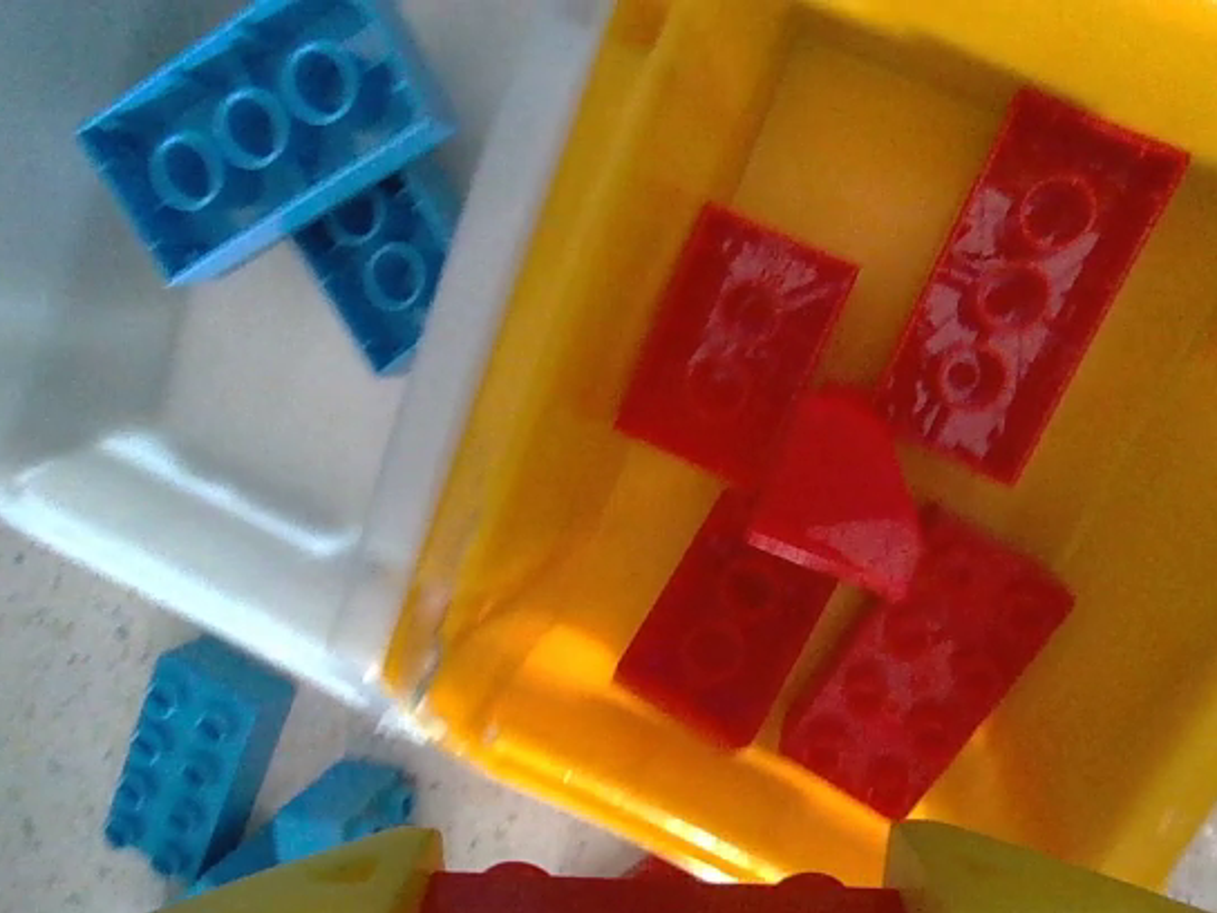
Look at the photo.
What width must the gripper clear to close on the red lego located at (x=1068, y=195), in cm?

Best guess: 3 cm.

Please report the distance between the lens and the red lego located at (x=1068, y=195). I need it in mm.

It's roughly 153 mm from the lens.

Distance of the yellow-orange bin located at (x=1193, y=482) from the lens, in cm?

The camera is 15 cm from the yellow-orange bin located at (x=1193, y=482).

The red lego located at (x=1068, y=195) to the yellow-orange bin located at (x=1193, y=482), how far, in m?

My estimate is 0.05 m.

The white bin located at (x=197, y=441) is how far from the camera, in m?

I'd say 0.23 m.

